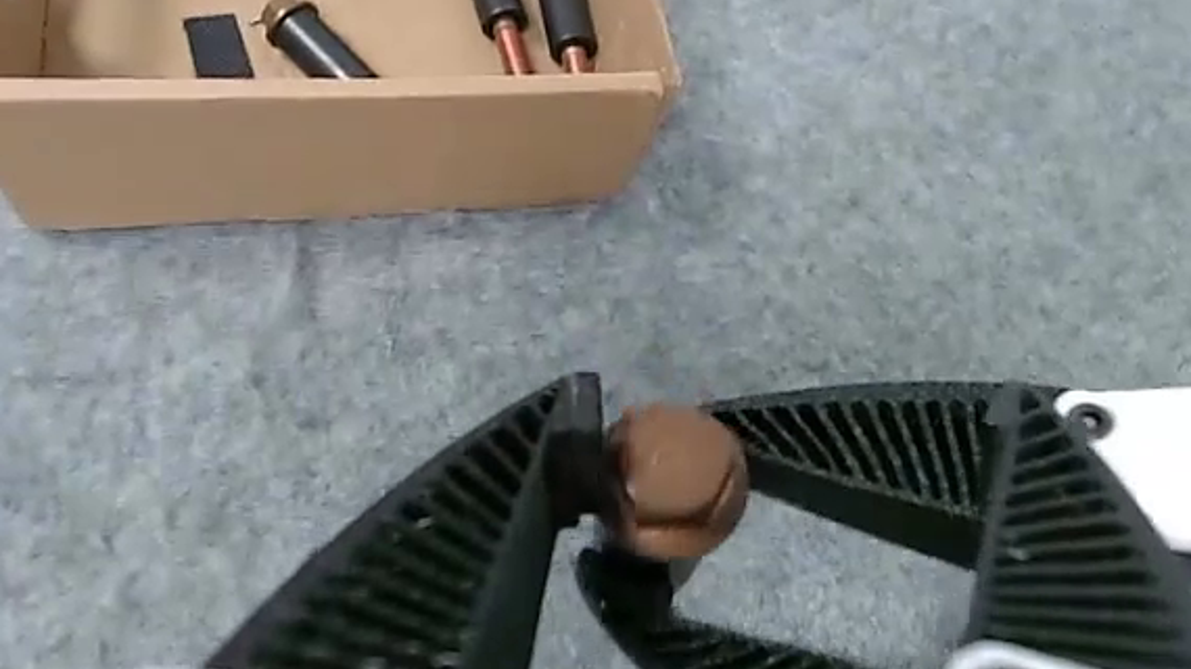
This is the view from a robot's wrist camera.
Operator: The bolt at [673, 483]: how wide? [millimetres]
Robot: 18 mm.
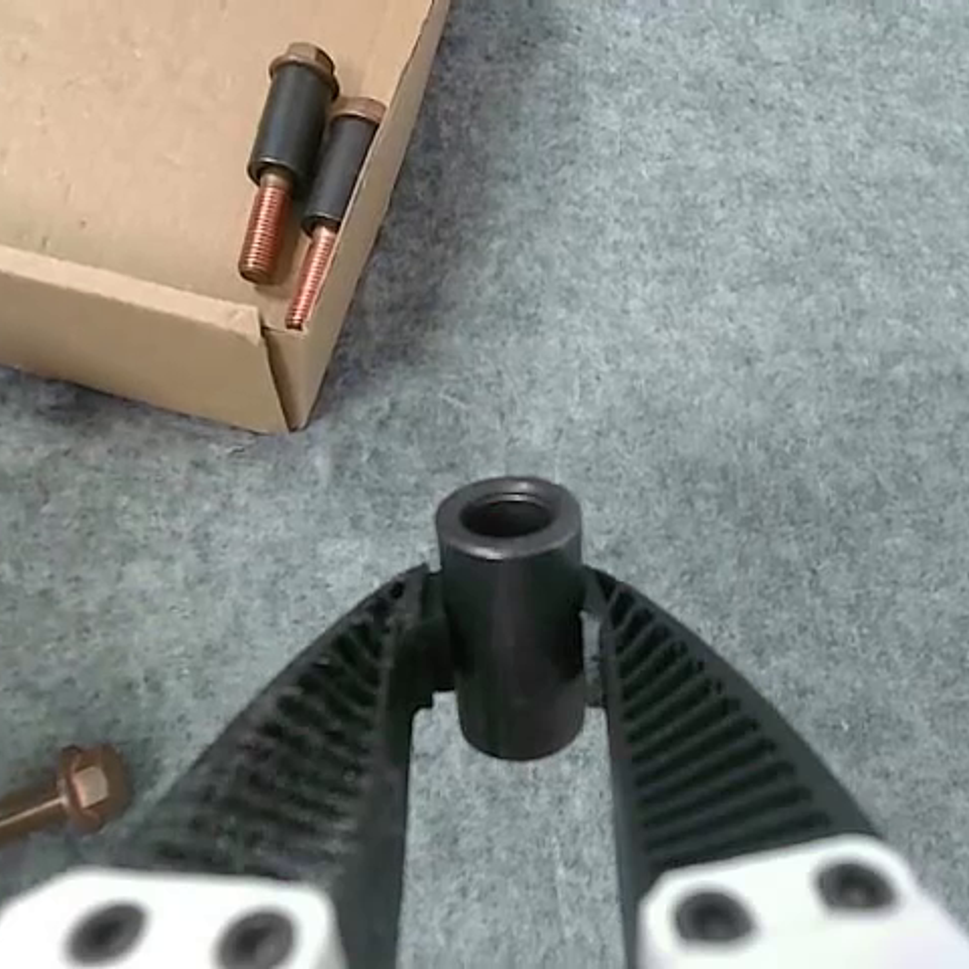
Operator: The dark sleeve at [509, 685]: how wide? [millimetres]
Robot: 18 mm.
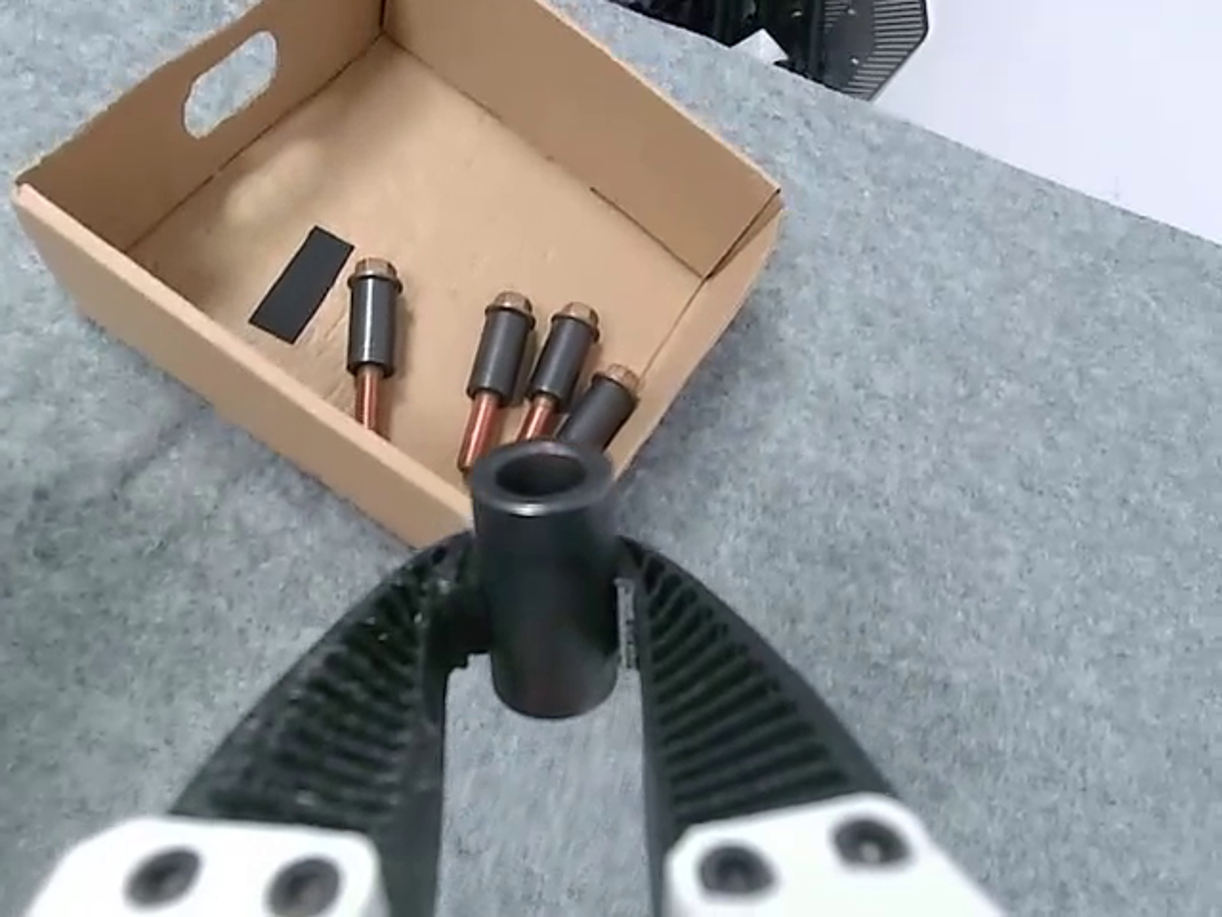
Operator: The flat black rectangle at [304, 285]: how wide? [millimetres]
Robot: 19 mm.
